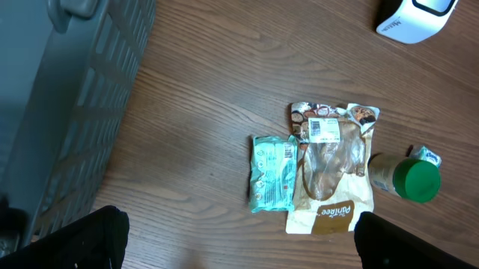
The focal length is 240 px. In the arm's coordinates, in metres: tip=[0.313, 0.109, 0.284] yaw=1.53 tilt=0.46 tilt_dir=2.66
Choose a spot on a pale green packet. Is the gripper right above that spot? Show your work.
Pale green packet: at (275, 150)
Going straight down, the gripper lands at: (200, 148)
Gap right in the picture ≈ 0.115 m
Gap up in the picture ≈ -0.001 m
Picture right, in the arm's axes = (cos(yaw), sin(yaw)) = (cos(1.53), sin(1.53)) = (0.041, 0.999)
Picture up, in the arm's axes = (-sin(yaw), cos(yaw)) = (-0.999, 0.041)
Move = gap right × picture right + gap up × picture up = 0.115 × (0.041, 0.999) + (-0.001) × (-0.999, 0.041) = (0.006, 0.115) m
Target = tip + move = (0.313, 0.109) + (0.006, 0.115) = (0.319, 0.224) m
Length of the move = √(0.006² + 0.115²) = 0.115 m
Lined up (within 0.02 m)? 0.115 ≥ 0.02, so no
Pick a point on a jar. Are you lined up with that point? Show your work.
Jar: at (405, 175)
Going straight down, the gripper lands at: (200, 148)
Gap right in the picture ≈ 0.302 m
Gap up in the picture ≈ -0.036 m
Picture right, in the arm's axes = (cos(yaw), sin(yaw)) = (cos(1.53), sin(1.53)) = (0.041, 0.999)
Picture up, in the arm's axes = (-sin(yaw), cos(yaw)) = (-0.999, 0.041)
Move = gap right × picture right + gap up × picture up = 0.302 × (0.041, 0.999) + (-0.036) × (-0.999, 0.041) = (0.048, 0.300) m
Target = tip + move = (0.313, 0.109) + (0.048, 0.300) = (0.361, 0.409) m
Length of the move = √(0.048² + 0.300²) = 0.304 m
Lined up (within 0.02 m)? 0.304 ≥ 0.02, so no
